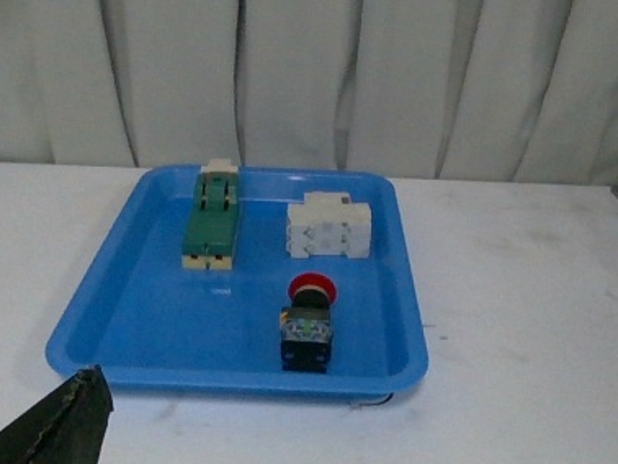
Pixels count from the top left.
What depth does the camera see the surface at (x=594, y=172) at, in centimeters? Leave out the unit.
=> 73.5
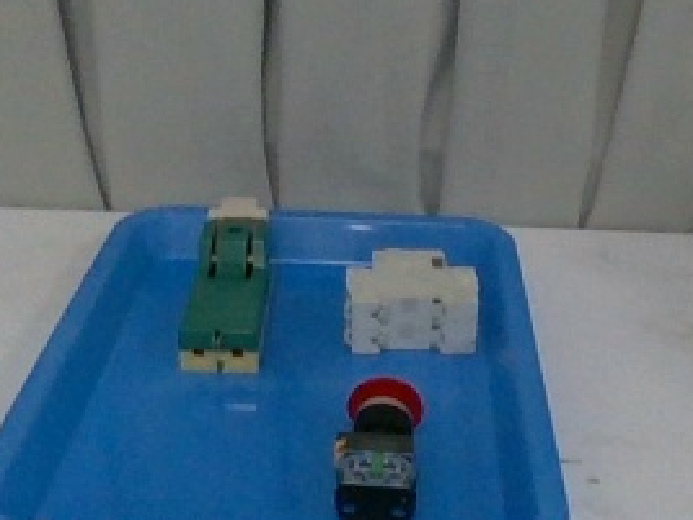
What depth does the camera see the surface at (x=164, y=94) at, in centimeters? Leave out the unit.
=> 70.4
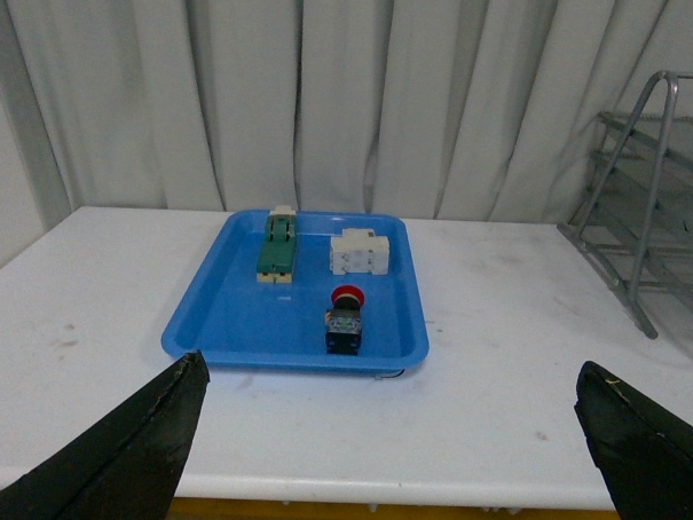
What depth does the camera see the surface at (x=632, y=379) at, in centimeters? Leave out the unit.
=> 46.0
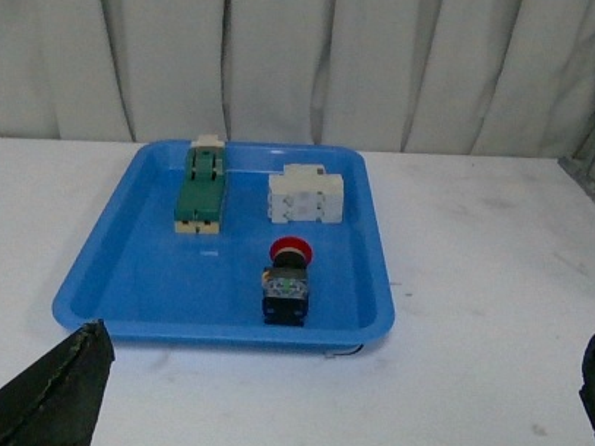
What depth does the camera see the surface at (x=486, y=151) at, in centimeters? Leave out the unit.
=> 73.9
